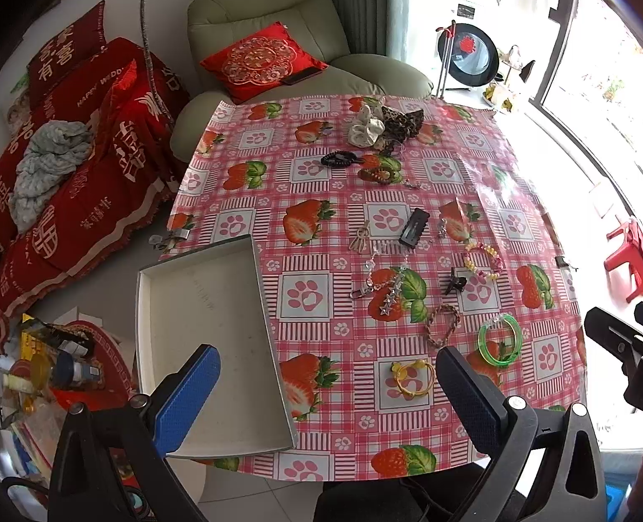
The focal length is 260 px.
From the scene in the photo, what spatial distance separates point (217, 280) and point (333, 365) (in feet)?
0.686

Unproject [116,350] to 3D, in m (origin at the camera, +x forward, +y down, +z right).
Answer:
(0.527, 0.244, -0.584)

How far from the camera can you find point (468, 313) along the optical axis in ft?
1.038

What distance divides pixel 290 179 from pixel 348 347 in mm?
306

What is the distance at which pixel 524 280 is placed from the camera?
32.7 centimetres

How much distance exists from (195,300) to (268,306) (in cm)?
11.7

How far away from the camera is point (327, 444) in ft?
0.852

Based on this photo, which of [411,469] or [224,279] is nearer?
[411,469]

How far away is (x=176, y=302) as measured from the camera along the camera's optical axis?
0.352 meters

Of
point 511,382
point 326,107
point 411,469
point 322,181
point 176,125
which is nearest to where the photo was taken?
point 411,469

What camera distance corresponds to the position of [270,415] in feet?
0.904

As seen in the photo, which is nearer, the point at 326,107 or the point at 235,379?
the point at 235,379

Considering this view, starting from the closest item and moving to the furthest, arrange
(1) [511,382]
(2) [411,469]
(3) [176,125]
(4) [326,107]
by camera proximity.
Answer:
1. (2) [411,469]
2. (1) [511,382]
3. (4) [326,107]
4. (3) [176,125]

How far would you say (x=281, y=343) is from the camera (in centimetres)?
32.3

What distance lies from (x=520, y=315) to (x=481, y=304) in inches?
3.09

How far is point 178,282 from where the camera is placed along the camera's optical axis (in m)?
0.368

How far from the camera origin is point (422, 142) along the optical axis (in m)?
0.482

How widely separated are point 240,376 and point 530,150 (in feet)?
7.075

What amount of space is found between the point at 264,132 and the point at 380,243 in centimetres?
38.2

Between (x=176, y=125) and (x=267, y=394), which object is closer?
(x=267, y=394)

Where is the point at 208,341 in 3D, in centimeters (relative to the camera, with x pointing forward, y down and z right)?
(32.2, 11.1, -15.9)

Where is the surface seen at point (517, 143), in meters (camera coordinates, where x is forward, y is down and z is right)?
(1.334, -0.882, 1.425)

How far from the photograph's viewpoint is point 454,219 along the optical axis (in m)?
0.388
